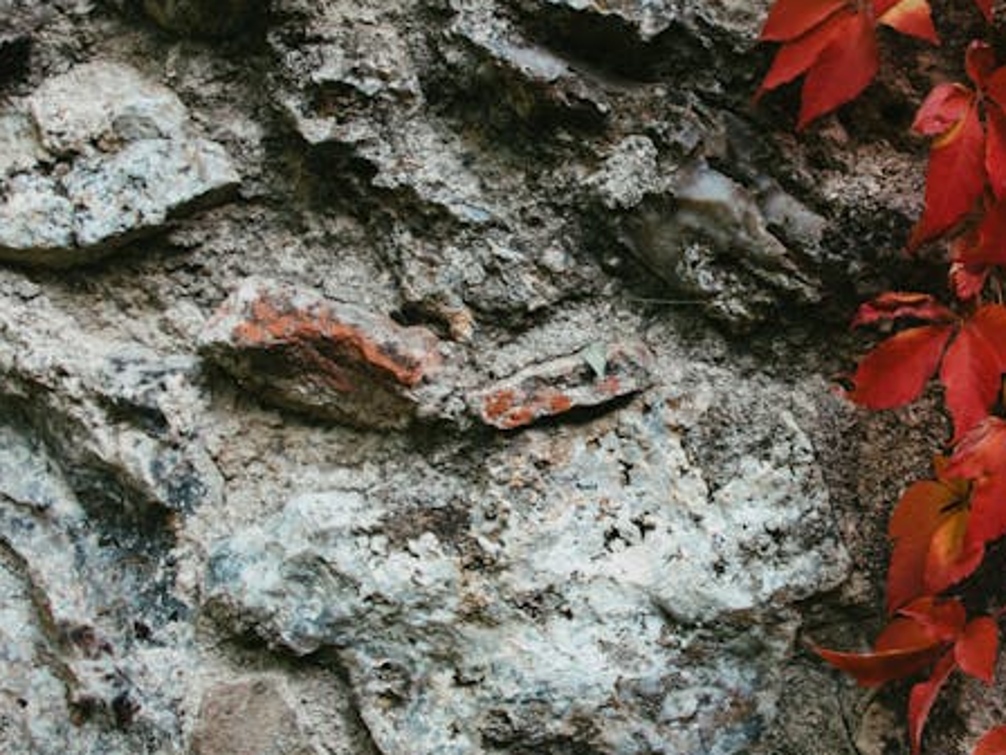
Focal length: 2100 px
Edge to edge, the dark red leaf @ <899, 367> spans 33 mm.
The true length of the brick fragment in wall @ <322, 356>, not its pixel size, is 128 mm.
The 3D distance between the red leaf @ <953, 176> and the large gray rock @ <88, 165> comes to 456 mm.
The dark red leaf @ <899, 367> lies at roughly 1069 mm from the camera.
Relative to the camera, the large gray rock @ <88, 165> sits at a depth of 1114 mm.
Between the dark red leaf @ <899, 367> and the brick fragment in wall @ <322, 356>, the distance is 304 mm.
